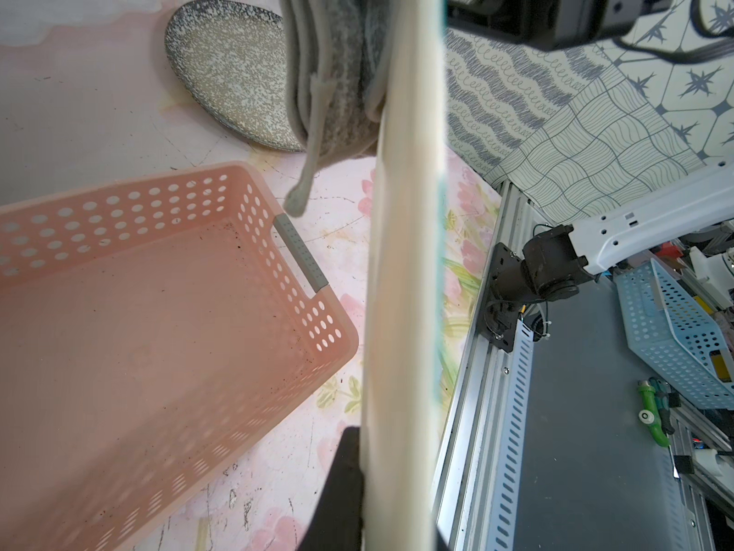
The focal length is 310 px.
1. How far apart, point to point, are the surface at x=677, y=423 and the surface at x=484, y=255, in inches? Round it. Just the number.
21
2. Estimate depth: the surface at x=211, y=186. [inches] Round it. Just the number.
12
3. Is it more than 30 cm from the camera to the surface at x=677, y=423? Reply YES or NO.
YES.
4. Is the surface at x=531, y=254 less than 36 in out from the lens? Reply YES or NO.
YES.
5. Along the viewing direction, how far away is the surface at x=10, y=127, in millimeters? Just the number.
297
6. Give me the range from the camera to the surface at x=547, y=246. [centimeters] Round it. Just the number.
42
